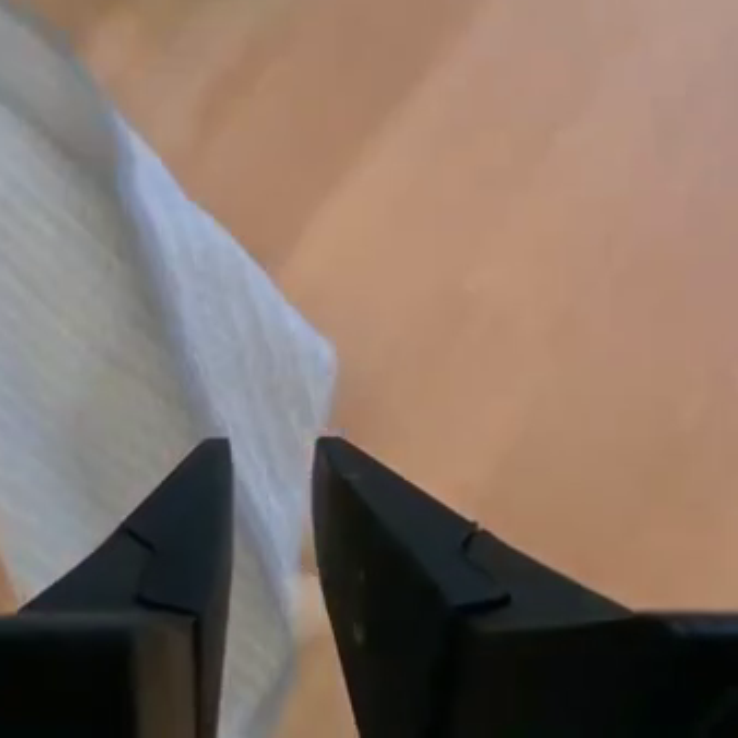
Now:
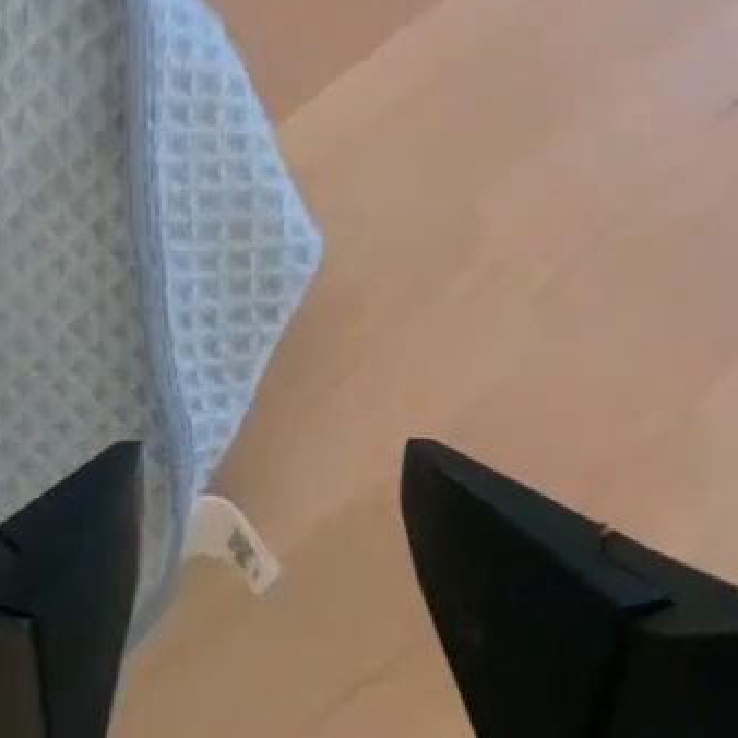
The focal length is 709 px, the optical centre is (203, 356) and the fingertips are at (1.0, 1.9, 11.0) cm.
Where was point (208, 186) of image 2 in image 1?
[232, 343]
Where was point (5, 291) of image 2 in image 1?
[100, 456]
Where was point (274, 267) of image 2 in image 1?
[300, 387]
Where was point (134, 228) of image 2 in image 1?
[183, 385]
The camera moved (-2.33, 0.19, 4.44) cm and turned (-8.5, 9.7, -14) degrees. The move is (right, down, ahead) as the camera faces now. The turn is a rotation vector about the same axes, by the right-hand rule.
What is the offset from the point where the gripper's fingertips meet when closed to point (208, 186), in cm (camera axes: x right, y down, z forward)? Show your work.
Same point in image 1: (232, 343)
Lens distortion: small
With the camera's turn undone = (232, 343) rotated by (8.5, -9.7, 14) degrees = (127, 230)
Disparity in x = 127 − 208 = -81 px
Pixels from centre = 127 − 203 = -76 px
Depth = (focal length × move right − pixels from centre × move ahead) / disparity = (709 × (-2.33) − (-76) × 4.44) / (-81) = (-1651.97 − (-337.44)) / (-81) = -1314.53 / (-81) = 16.2 cm
Right of the camera = (x − centre x) × depth / focal length = (208 − 203) × 16.2 / 709 = 0.1 cm
Down from the camera = (y − centre y) × depth / focal length = (186 − 356) × 16.2 / 709 = -3.9 cm
From the fingertips = (right, down, depth) − fingertips = (0.1, -3.9, 16.2) − (1.0, 1.9, 11.0) = (-0.9, -5.8, 5.2) cm
Between the fingers? no
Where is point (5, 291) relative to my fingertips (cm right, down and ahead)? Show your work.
Same point in image 1: (100, 456)
Lens distortion: small
With the camera's turn undone = (100, 456) rotated by (8.5, -9.7, 14) degrees = (-34, 309)
Disparity in x = -34 − 5 = -39 px
Pixels from centre = -34 − 203 = -237 px
Depth = (focal length × move right − pixels from centre × move ahead) / disparity = (709 × (-2.33) − (-237) × 4.44) / (-39) = (-1651.97 − (-1052.28)) / (-39) = -599.69 / (-39) = 15.4 cm
Right of the camera = (x − centre x) × depth / focal length = (5 − 203) × 15.4 / 709 = -4.3 cm
Down from the camera = (y − centre y) × depth / focal length = (291 − 356) × 15.4 / 709 = -1.4 cm
From the fingertips = (right, down, depth) − fingertips = (-4.3, -1.4, 15.4) − (1.0, 1.9, 11.0) = (-5.3, -3.3, 4.4) cm
Between the fingers? no
